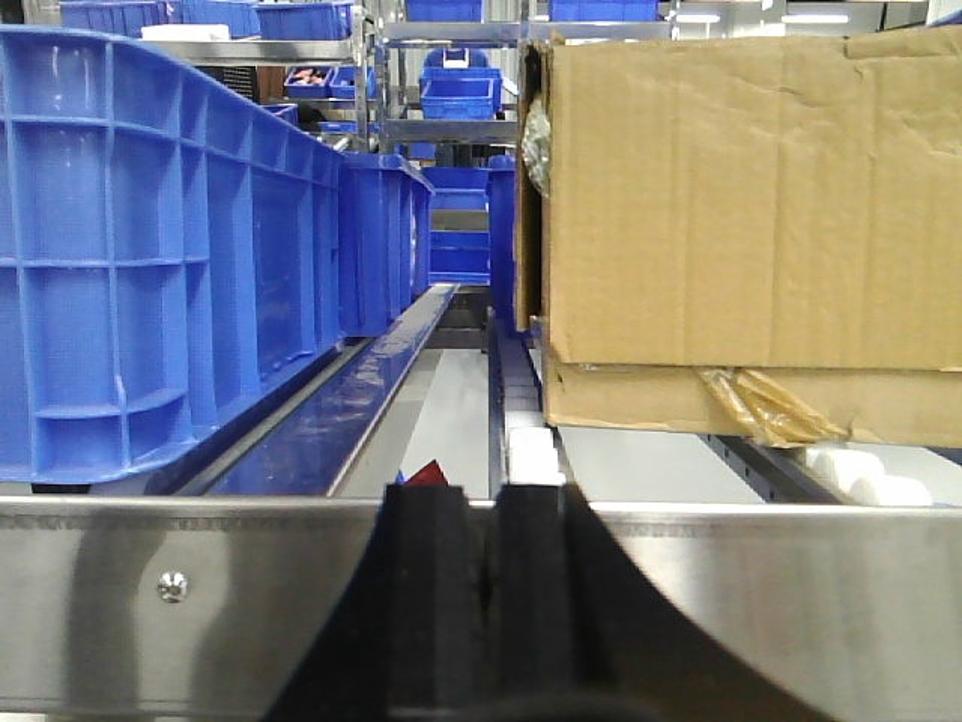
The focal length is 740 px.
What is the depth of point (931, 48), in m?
0.336
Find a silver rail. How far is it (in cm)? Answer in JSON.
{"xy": [197, 603], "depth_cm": 23.6}
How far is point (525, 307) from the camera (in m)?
0.398
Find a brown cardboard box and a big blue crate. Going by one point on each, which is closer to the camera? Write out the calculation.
Brown cardboard box: at (752, 197), depth ≈ 35.7 cm
Big blue crate: at (152, 256), depth ≈ 29.3 cm
Depths: 29.3 < 35.7
Closer: big blue crate
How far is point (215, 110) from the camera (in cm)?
33.8
